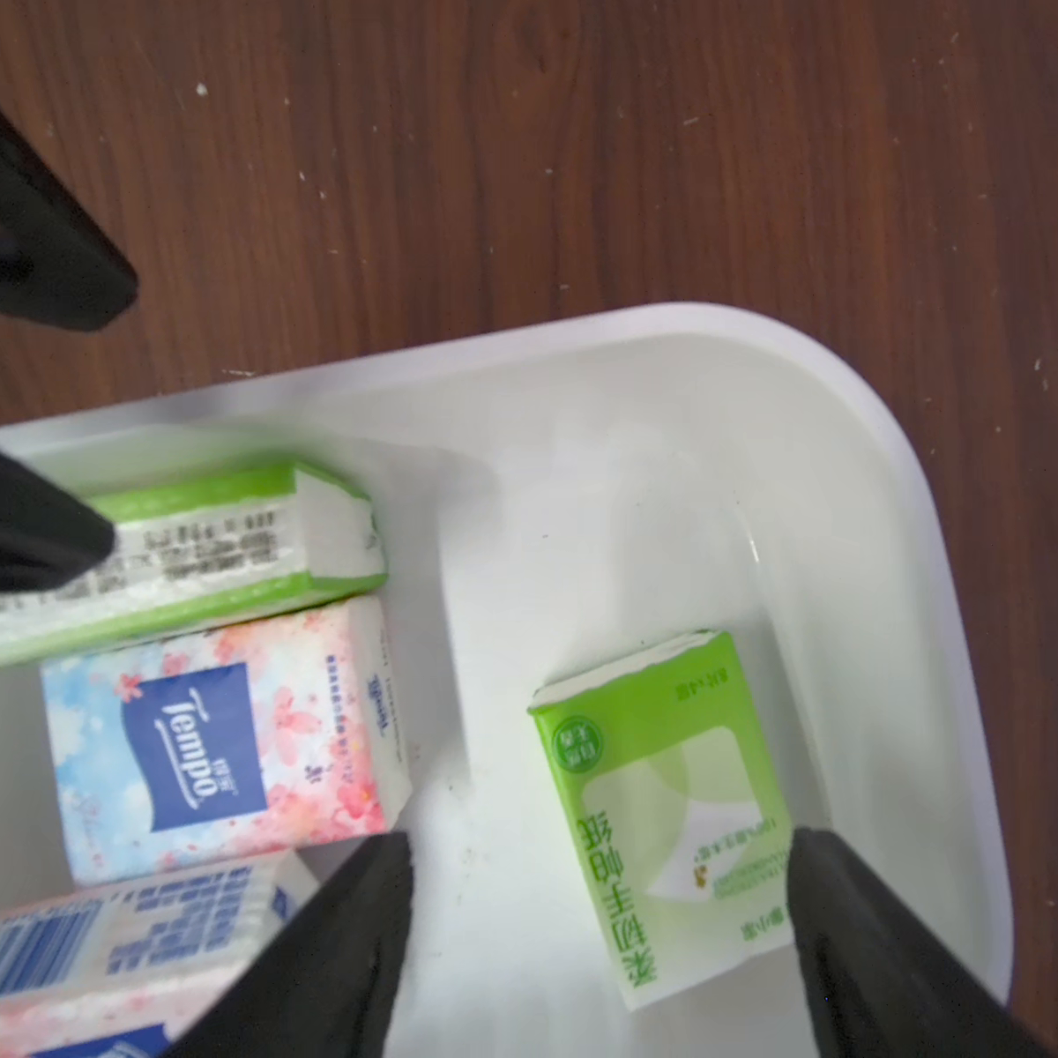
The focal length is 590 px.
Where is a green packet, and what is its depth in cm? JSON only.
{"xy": [651, 736], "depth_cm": 14.7}
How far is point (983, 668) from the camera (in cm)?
18.7
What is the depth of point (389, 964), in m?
0.086
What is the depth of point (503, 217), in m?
0.184
